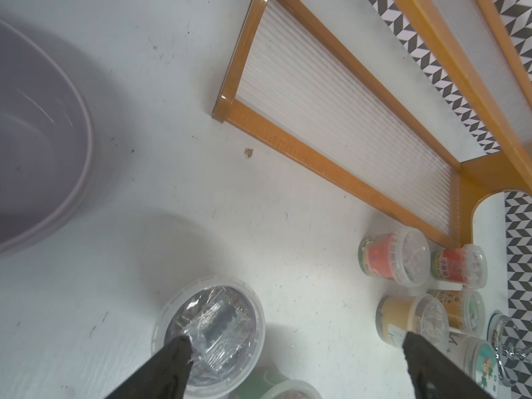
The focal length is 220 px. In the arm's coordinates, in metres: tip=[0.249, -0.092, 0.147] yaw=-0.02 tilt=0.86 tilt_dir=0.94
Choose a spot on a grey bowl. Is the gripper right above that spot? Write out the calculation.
Grey bowl: at (19, 121)
Where the gripper would land: (221, 307)
Error right in the picture: about -0.131 m
Error up in the picture: about 0.119 m
Picture right, in the arm's axes = (cos(yaw), sin(yaw)) = (cos(-0.02), sin(-0.02)) = (1.000, -0.020)
Picture up, in the arm's axes = (-sin(yaw), cos(yaw)) = (0.020, 1.000)
Move = error right * picture right + error up * picture up = -0.131 * (1.000, -0.020) + 0.119 * (0.020, 1.000) = (-0.129, 0.122) m
Target = tip + move = (0.249, -0.092) + (-0.129, 0.122) = (0.120, 0.030) m
Length of the move = sqrt((-0.129)^2 + 0.122^2) = 0.178 m
Lined up (within 0.02 m)? 0.178 >= 0.02, so no
